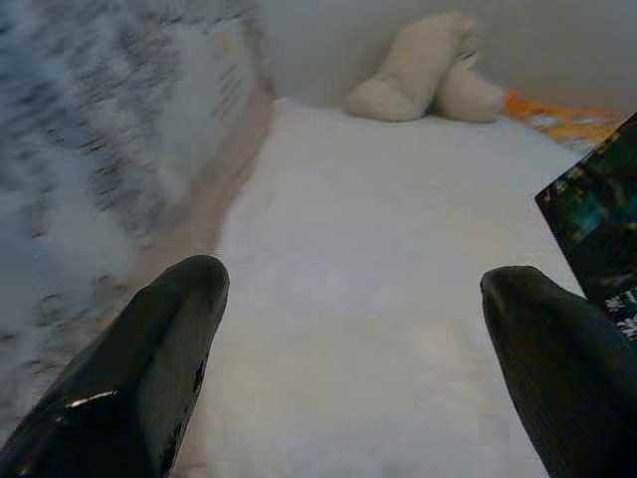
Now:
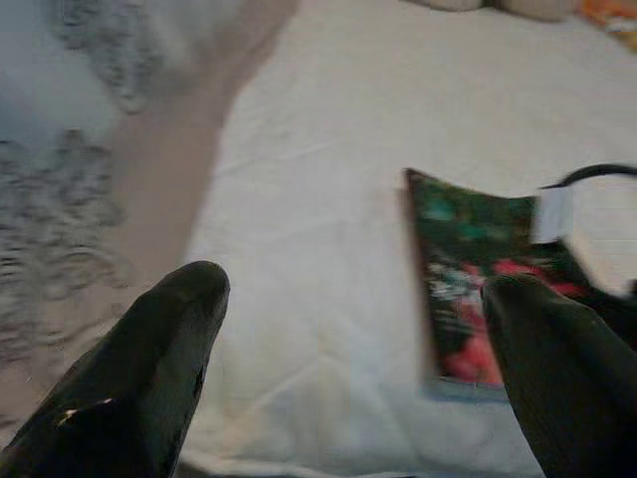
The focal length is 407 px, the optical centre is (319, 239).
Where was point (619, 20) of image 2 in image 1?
[540, 117]
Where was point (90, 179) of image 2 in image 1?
[115, 307]
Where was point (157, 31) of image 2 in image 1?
[161, 180]
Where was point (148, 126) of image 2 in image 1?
[156, 256]
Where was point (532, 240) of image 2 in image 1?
hidden
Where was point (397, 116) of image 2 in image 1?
[363, 219]
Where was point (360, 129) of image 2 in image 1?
[332, 235]
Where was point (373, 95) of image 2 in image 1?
[341, 203]
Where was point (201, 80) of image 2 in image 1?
[194, 209]
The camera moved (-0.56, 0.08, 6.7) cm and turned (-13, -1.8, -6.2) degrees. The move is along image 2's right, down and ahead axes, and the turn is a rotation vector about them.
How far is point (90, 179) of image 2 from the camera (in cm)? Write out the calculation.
Match in image 1: (115, 307)
Lens distortion: small
Without the rotation = (115, 307) rotated by (13, 1.8, 6.2) degrees = (131, 193)
Shift in x = 131 - 90 = 41 px
Pixels from centre = 131 - 319 = -188 px
Depth = (focal length * move right - pixels from centre * move ahead) / shift = (407 * (-0.56) - (-188) * 6.7) / 41 = (-227.92 - (-1259.6)) / 41 = 1031.68 / 41 = 25.2 cm
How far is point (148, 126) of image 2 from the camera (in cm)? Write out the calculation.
Match in image 1: (156, 256)
Lens distortion: small
Without the rotation = (156, 256) rotated by (13, 1.8, 6.2) degrees = (172, 146)
Shift in x = 172 - 148 = 24 px
Pixels from centre = 172 - 319 = -147 px
Depth = (focal length * move right - pixels from centre * move ahead) / shift = (407 * (-0.56) - (-147) * 6.7) / 24 = (-227.92 - (-984.9)) / 24 = 756.98 / 24 = 31.5 cm
